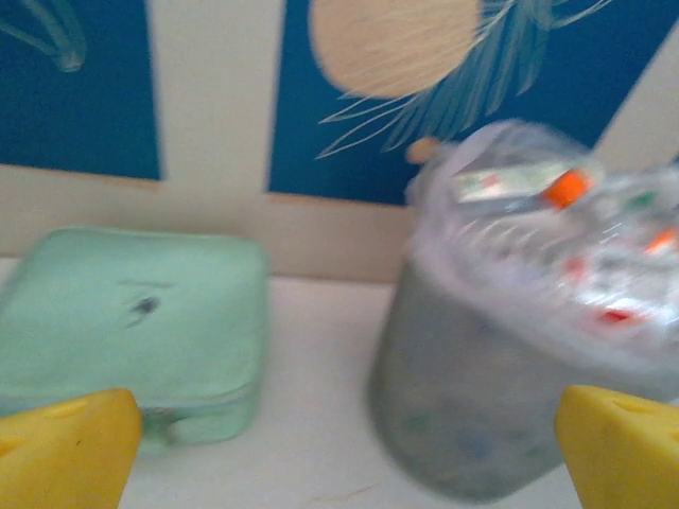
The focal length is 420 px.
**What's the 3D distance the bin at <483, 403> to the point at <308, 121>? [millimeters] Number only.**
347

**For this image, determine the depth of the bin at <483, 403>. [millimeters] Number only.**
301

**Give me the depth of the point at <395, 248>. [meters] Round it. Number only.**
0.62

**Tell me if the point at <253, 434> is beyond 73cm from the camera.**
no

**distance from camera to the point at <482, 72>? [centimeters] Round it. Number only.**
46

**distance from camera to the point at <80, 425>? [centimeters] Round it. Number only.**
7

